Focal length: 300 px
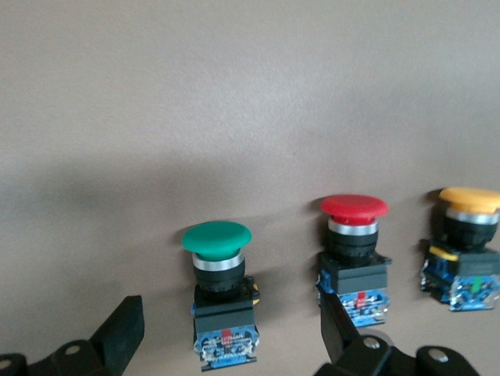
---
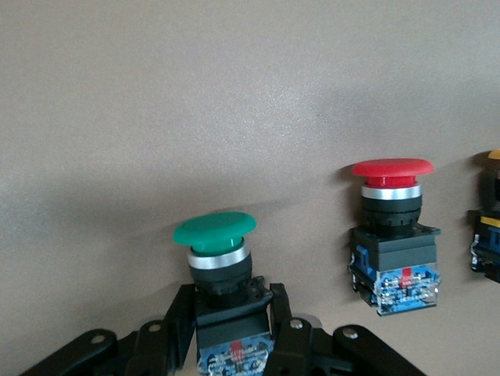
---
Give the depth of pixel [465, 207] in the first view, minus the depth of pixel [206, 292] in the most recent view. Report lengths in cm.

5.7 cm

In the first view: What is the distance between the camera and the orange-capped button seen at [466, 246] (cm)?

19.2 cm

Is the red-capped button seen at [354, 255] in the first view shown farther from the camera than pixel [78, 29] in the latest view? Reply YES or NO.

YES

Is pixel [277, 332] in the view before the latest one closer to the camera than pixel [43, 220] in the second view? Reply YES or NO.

NO

